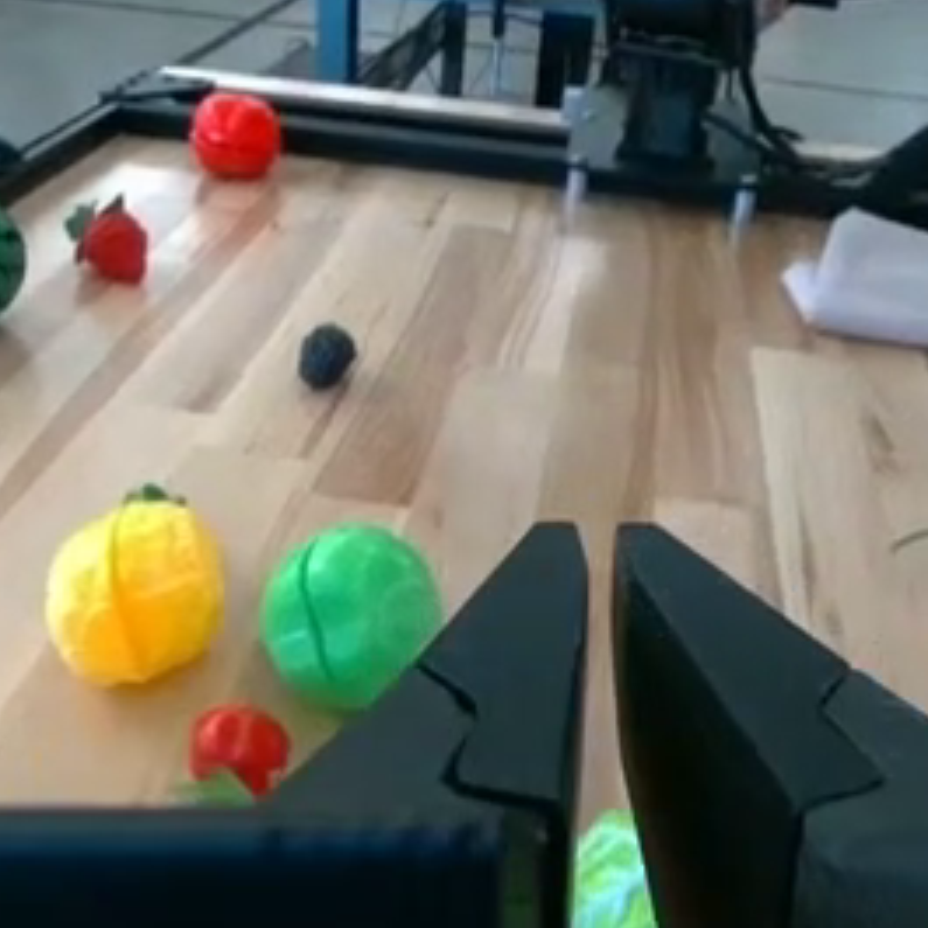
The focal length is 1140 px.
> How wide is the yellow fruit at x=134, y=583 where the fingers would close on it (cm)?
About 4.8cm.
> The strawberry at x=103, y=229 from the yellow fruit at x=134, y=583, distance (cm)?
About 27.6cm.
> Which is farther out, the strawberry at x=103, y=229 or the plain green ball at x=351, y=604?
The strawberry.
